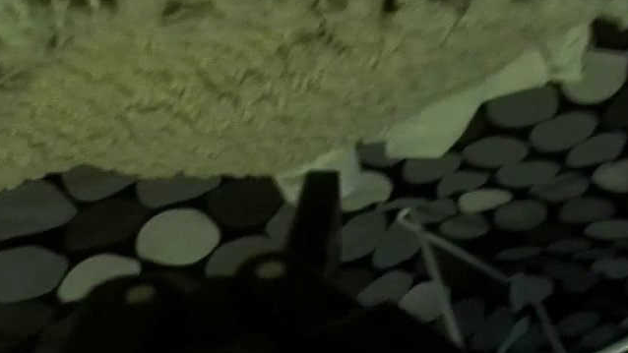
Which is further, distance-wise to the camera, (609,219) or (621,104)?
(609,219)

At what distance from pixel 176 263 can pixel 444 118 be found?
0.237 m

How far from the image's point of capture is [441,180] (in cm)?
52.2

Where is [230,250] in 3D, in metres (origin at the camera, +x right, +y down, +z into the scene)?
(-0.061, 0.054, 0.556)

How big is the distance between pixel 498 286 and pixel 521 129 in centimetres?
22.7

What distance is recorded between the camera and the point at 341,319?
9.8cm

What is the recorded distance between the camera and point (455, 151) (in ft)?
1.628

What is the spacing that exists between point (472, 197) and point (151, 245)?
237 mm

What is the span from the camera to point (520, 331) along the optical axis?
75.3 centimetres

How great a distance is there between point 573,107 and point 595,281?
28.3cm

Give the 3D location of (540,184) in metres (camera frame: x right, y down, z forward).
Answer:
(0.175, 0.006, 0.545)

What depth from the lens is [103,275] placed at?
21.51 inches

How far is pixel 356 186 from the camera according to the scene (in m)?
0.510

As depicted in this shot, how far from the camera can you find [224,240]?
54.4 cm

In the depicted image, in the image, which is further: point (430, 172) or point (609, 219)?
point (609, 219)

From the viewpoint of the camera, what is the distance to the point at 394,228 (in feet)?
1.844

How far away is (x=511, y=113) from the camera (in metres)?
0.471

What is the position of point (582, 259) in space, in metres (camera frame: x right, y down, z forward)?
(0.248, 0.077, 0.652)

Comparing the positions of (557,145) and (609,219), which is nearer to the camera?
(557,145)

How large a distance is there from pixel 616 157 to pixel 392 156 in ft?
0.603

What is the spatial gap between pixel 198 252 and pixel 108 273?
2.50 inches
